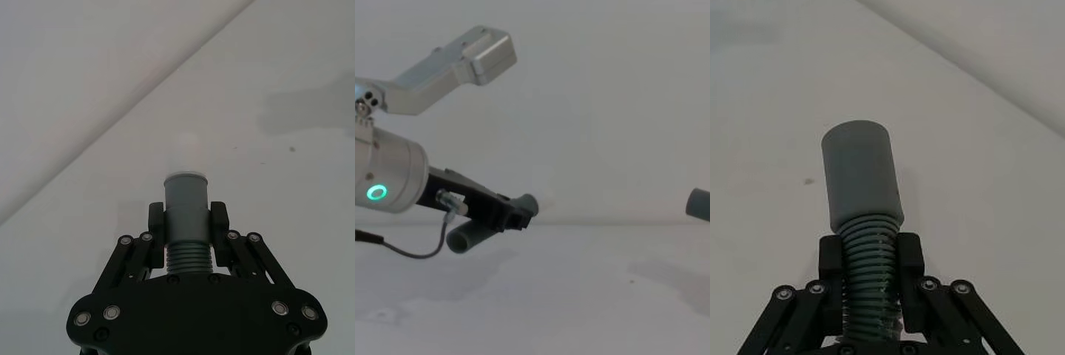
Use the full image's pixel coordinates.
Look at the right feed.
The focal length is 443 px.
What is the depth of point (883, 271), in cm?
16.2
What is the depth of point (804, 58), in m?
0.303
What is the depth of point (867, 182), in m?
0.170
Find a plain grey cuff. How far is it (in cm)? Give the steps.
Location: (862, 172)
Endpoints: (825, 178), (895, 169)
Apparent size = √((895 - 825)² + (178 - 169)²) = 71 px
True size ≈ 2.8 cm
Distance = focal length × true size / apparent size = 443 × 2.8 / 71 = 17.5 cm
